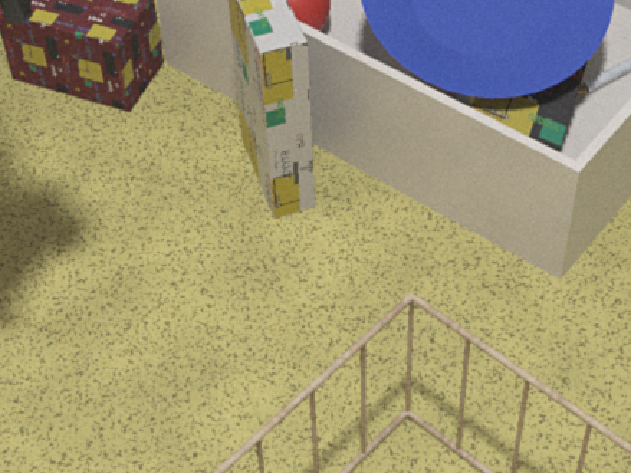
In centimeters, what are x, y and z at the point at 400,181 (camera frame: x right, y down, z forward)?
(6.7, -4.3, 109.9)

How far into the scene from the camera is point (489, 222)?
1.06m

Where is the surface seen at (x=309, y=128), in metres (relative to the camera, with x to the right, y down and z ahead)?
(-0.004, -0.080, 1.030)

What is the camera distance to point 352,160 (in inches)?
44.21

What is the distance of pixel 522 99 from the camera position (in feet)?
3.61

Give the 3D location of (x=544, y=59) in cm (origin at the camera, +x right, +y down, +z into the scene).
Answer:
(18.0, -13.9, 109.7)

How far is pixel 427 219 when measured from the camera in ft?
3.57

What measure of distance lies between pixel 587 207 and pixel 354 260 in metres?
0.18

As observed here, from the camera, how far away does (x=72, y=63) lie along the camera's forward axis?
1.16 meters

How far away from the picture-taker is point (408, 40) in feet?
3.60

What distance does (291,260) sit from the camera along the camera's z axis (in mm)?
1067

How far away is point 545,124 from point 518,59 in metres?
0.06

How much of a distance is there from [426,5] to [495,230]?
0.20 m

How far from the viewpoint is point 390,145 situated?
1.08 m

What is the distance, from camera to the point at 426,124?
103.0 centimetres

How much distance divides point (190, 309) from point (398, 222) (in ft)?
0.59
